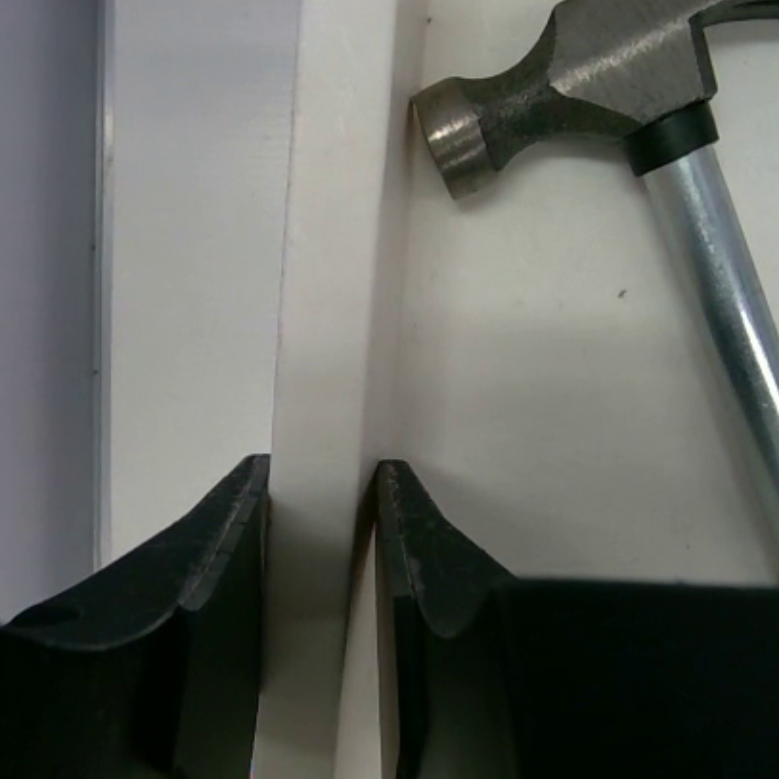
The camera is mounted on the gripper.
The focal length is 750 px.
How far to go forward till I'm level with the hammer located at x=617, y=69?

3 cm

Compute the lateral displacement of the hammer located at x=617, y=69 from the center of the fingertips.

5 cm right

